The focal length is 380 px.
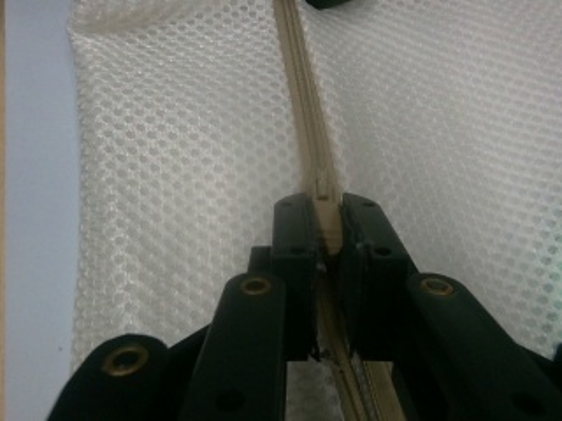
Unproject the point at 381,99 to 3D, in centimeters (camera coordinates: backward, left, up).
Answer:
(-13.5, -3.6, 4.0)

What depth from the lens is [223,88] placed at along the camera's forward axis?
0.417 feet

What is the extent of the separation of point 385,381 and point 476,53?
0.409ft

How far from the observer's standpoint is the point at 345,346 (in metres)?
0.085

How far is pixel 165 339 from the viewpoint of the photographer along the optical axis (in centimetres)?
9.2

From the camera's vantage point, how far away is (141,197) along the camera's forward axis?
113 millimetres

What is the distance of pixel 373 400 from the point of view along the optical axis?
0.269ft

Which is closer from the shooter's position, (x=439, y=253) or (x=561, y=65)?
(x=439, y=253)

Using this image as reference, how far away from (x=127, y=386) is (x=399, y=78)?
13.0cm

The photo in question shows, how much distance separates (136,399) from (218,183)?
7.5 cm

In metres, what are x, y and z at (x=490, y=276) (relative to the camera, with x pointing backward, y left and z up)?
(-0.112, -0.062, -0.020)

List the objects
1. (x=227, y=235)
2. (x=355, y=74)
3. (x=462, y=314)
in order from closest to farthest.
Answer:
(x=462, y=314) → (x=227, y=235) → (x=355, y=74)

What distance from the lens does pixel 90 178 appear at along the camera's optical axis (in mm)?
116

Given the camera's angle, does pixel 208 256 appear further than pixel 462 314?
Yes

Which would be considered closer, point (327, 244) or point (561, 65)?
point (327, 244)

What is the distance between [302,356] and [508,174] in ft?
0.317

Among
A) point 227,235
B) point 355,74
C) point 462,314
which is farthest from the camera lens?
point 355,74

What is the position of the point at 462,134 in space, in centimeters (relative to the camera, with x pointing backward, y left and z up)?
(-13.2, -6.4, 2.7)

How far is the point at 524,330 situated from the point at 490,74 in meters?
0.094

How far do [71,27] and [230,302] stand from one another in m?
0.117

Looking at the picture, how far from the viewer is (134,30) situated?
132 mm

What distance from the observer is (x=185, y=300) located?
0.338 ft

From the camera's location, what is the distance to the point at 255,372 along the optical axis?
0.051 m
